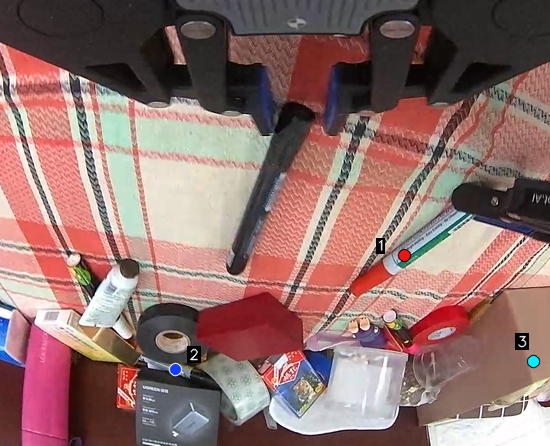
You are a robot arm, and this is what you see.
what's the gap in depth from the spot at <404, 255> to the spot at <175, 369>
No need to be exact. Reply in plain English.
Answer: It's 131 mm deeper.
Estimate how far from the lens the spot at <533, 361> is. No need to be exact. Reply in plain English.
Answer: The camera is 259 mm from the spot at <533, 361>.
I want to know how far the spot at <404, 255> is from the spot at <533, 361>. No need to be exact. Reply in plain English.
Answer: Looks like 218 mm.
